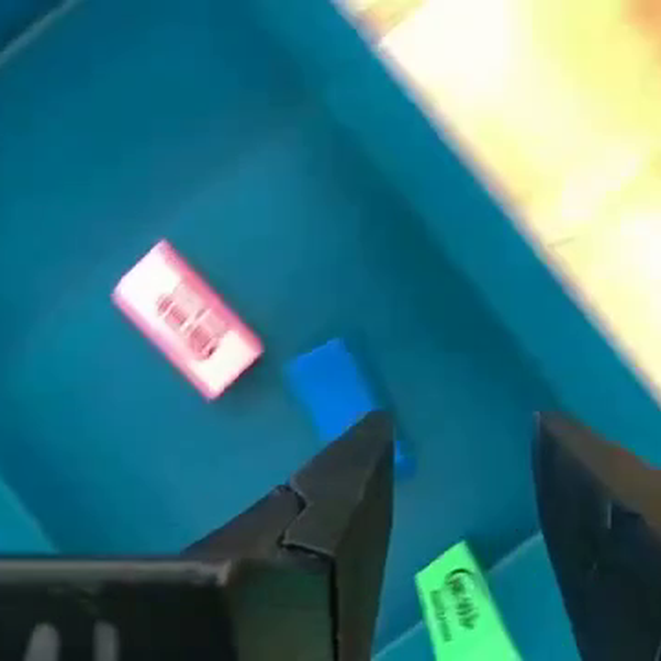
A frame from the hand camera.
If someone pokes the right side of the pink eraser located at (164, 296) from the camera's perspective, does it slide closer or farther with respect to the blue eraser located at (327, 382)?
farther
To grab the green eraser located at (461, 616) from the side while staying clear of the pink eraser located at (164, 296), approach from its left or right side, camera's view?
right
A caption banner slides in from one edge of the photo. From which edge, top or bottom, must it come to cover the blue eraser located at (327, 382) before the green eraser located at (461, 616)?
top
